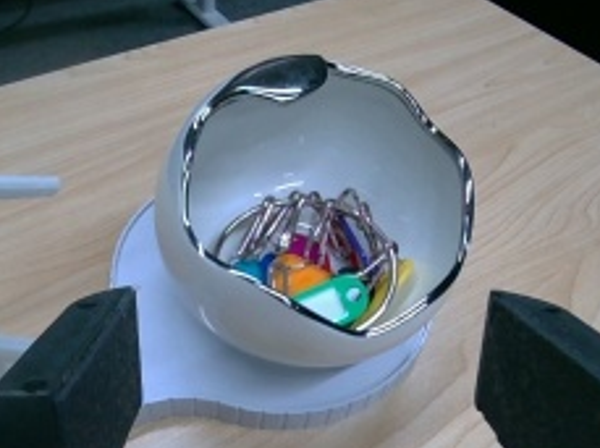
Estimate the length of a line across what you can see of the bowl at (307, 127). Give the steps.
Physical span ≈ 13.7 cm
Edge pixels: (244, 351), (382, 76)
Span in the image = √((382 - 244)² + (351 - 76)²) = 308 px
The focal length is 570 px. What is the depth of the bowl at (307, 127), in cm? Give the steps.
Distance from the camera = focal length · physical span / span in the image = 570 · 13.7 / 308 = 25.4 cm
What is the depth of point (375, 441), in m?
0.260
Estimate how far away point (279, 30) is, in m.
0.476
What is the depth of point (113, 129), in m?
0.380
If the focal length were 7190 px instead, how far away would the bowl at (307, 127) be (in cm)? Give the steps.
Distance from the camera = focal length · physical span / span in the image = 7190 · 13.7 / 308 = 319.8 cm
